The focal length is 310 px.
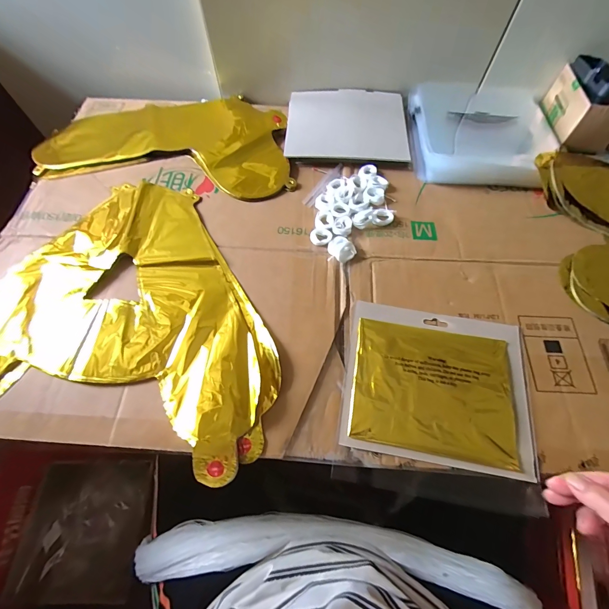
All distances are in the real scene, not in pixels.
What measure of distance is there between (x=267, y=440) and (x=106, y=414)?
0.174 metres

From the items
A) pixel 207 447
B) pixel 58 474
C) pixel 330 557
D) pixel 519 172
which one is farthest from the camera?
pixel 58 474

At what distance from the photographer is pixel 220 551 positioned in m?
0.395

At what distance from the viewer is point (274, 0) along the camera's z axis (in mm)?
516

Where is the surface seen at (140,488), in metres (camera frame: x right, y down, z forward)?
(-0.364, 0.410, 0.698)

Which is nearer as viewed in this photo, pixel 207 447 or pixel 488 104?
pixel 207 447

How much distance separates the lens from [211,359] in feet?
1.145

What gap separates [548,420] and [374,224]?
0.303 meters

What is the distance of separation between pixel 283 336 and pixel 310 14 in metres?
0.579

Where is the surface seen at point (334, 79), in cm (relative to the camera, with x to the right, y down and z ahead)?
(6.1, -45.6, 63.7)

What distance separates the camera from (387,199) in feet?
1.526

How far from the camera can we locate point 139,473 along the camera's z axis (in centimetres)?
69.8

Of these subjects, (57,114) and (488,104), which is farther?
(57,114)

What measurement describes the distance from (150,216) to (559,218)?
0.584 meters

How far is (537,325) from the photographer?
378 mm

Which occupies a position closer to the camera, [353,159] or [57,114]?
[353,159]

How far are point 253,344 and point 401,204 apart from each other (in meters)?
0.298

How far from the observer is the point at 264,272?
0.411 meters

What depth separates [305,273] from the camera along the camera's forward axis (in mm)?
409

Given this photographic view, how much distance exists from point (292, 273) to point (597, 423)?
0.372 meters

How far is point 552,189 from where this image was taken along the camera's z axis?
0.449m

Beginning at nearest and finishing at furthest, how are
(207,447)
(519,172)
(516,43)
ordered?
1. (207,447)
2. (519,172)
3. (516,43)

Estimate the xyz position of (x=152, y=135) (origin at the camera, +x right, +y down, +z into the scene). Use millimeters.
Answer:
(-255, -284, 529)
